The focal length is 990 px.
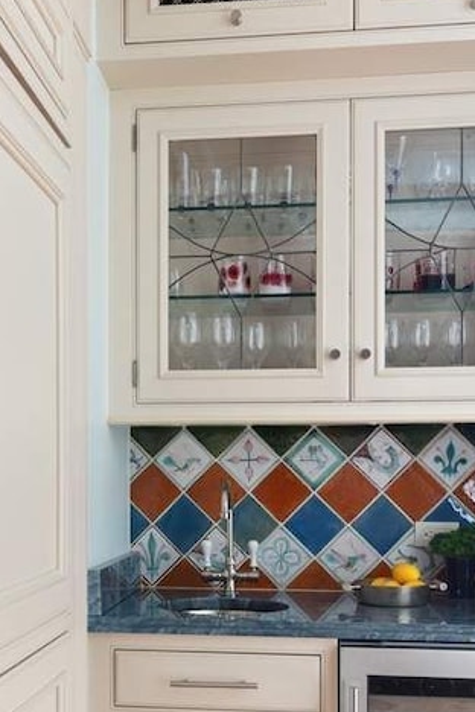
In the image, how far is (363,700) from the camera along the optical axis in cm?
208

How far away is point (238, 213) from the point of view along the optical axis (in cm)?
262

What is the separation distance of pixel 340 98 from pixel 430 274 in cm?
49

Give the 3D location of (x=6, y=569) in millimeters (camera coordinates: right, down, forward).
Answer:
(-358, 330, 1488)

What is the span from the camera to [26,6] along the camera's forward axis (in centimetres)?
168

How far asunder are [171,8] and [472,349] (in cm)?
110

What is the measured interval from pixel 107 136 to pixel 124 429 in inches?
30.5

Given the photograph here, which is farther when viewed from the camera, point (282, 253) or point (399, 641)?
point (282, 253)

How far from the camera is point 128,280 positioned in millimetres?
2571

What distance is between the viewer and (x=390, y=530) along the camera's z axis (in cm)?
273

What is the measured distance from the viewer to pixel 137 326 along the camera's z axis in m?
2.55

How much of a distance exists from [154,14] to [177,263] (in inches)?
23.1

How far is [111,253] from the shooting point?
258cm

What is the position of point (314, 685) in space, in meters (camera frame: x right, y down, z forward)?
(0.17, 0.72, 2.11)

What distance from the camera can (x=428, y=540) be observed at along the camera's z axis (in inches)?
107

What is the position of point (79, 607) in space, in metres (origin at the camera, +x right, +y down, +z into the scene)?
(-0.33, 0.52, 1.99)

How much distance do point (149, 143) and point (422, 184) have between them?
2.28 ft

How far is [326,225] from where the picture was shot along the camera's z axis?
2.56 metres

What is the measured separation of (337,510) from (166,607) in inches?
23.0

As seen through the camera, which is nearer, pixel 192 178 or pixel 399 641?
pixel 399 641

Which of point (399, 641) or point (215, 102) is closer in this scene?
point (399, 641)
